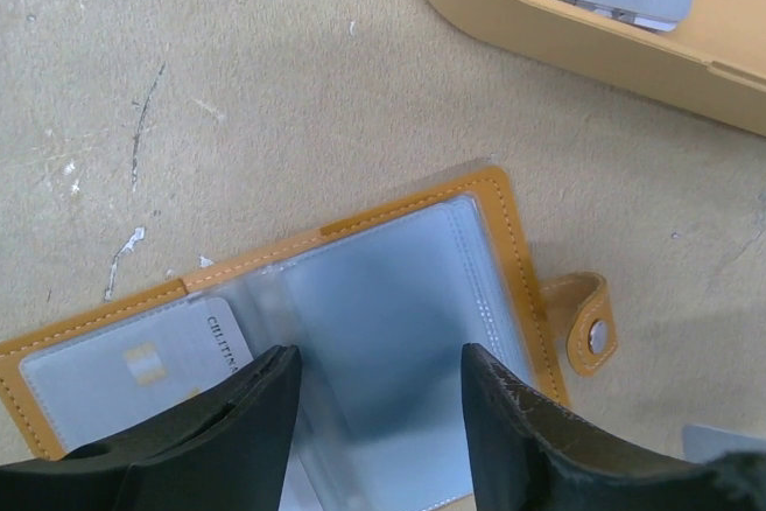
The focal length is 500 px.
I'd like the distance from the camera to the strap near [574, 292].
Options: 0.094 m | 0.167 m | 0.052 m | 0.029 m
0.167 m
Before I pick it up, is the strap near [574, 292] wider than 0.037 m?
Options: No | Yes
No
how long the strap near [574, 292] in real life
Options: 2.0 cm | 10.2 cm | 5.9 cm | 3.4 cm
3.4 cm
